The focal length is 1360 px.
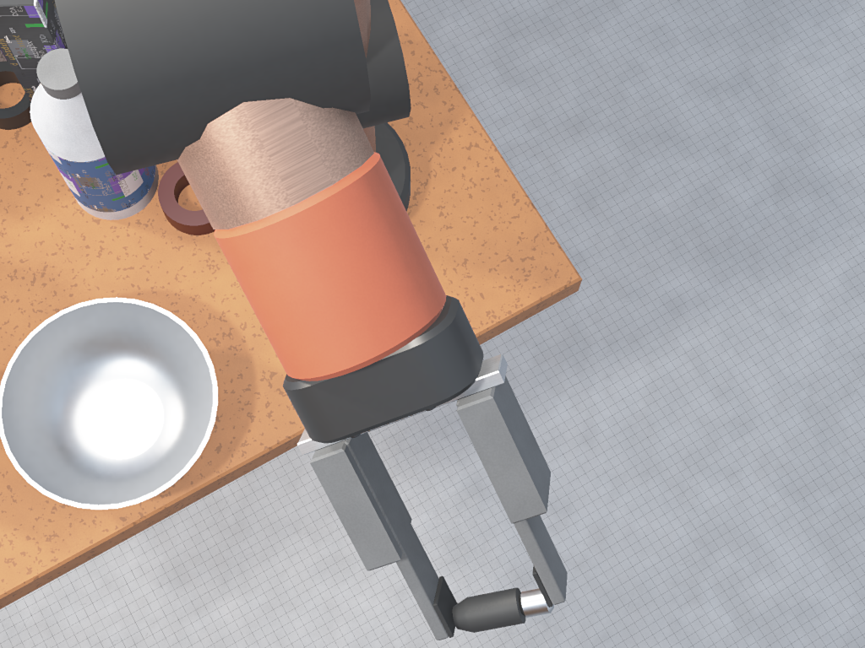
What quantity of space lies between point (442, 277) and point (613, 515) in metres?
0.968

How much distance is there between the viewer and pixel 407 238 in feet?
1.735

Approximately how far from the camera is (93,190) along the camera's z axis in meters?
0.972

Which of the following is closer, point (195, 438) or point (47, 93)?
point (47, 93)

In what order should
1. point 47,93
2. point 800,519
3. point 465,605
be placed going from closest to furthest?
point 465,605 → point 47,93 → point 800,519

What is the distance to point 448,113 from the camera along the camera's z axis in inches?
41.61

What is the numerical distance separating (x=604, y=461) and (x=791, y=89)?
0.672m

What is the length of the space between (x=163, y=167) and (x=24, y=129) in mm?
114

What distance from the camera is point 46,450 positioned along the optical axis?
0.949 metres

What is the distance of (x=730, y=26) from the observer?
2.149 meters

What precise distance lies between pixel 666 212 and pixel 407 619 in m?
0.719

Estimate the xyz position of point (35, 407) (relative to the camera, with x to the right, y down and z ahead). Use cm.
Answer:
(-28.0, 5.9, 95.5)

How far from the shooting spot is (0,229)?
102.0cm

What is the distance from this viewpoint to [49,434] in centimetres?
95.7

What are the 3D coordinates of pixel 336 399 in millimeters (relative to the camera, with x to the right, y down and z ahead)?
(-38, 30, 541)

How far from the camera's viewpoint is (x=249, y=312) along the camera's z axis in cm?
100.3

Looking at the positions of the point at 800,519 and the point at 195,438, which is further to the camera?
the point at 800,519
